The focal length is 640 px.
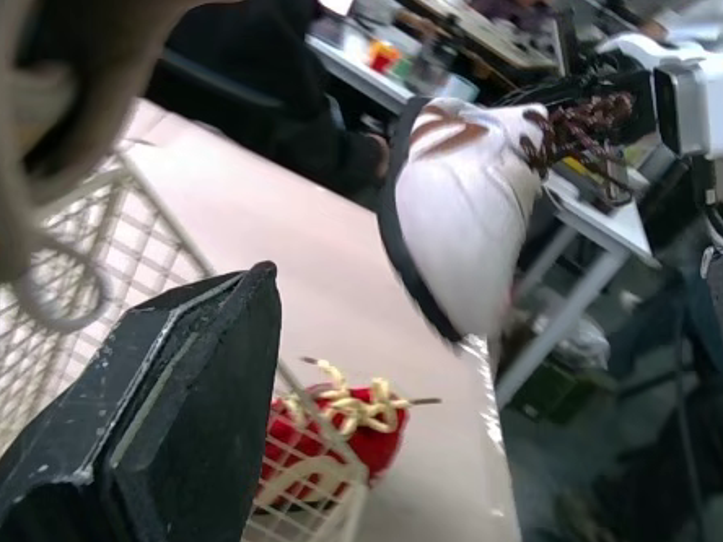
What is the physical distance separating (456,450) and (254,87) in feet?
1.93

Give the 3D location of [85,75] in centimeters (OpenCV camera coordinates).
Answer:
(-7.4, -5.3, 17.9)

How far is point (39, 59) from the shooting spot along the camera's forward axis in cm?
16.3

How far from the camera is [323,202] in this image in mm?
765

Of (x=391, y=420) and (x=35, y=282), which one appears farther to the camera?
(x=391, y=420)

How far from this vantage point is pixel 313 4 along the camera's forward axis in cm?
87.8

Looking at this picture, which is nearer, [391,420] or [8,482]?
[8,482]

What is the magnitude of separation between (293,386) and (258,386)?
15.4 cm

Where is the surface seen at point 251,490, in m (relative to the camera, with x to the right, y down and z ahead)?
(-0.015, 0.030, 0.091)

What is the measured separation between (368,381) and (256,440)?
41.0 centimetres

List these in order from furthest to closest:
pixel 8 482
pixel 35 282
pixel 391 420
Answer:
1. pixel 391 420
2. pixel 35 282
3. pixel 8 482

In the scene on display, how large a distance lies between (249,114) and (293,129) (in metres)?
0.08

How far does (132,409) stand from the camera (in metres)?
0.07

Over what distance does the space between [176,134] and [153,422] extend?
70.1 cm

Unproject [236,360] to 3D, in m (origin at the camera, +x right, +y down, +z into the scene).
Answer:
(-0.015, 0.011, 0.083)

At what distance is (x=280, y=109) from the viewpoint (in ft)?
2.89

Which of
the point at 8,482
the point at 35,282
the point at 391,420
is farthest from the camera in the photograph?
the point at 391,420

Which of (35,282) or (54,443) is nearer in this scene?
(54,443)

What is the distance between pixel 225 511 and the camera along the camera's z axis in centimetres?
8.0

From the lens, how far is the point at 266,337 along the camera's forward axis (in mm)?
97

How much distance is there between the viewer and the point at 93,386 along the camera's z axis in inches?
2.63

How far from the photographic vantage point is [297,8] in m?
0.86
